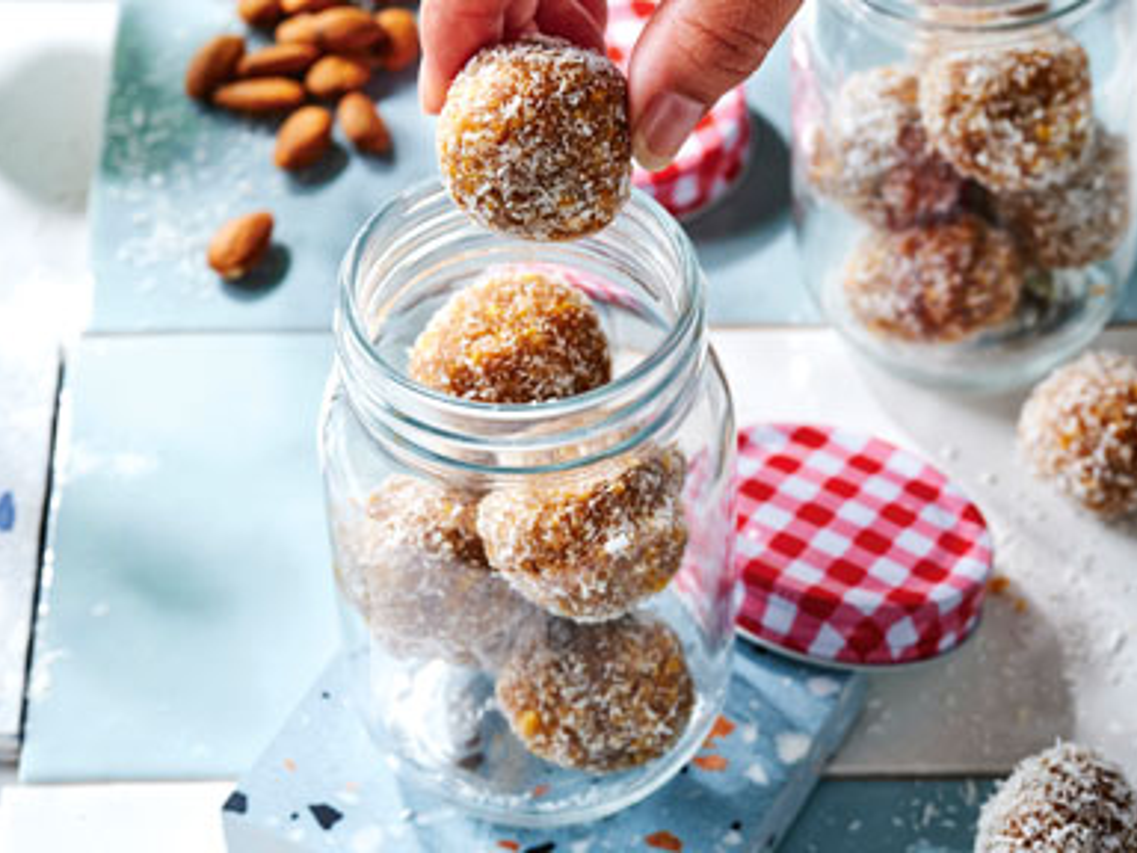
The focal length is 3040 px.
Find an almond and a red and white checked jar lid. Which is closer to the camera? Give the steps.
Almond: pixel (259, 96), depth ≈ 77.9 cm
Red and white checked jar lid: pixel (854, 549), depth ≈ 65.4 cm
Depths: 65.4 < 77.9
Closer to the camera: red and white checked jar lid
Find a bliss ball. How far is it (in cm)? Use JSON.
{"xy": [590, 534], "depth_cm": 56.9}
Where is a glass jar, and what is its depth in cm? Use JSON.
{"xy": [540, 504], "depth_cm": 56.8}
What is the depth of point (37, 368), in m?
0.729
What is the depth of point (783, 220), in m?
0.756
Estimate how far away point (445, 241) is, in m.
0.613
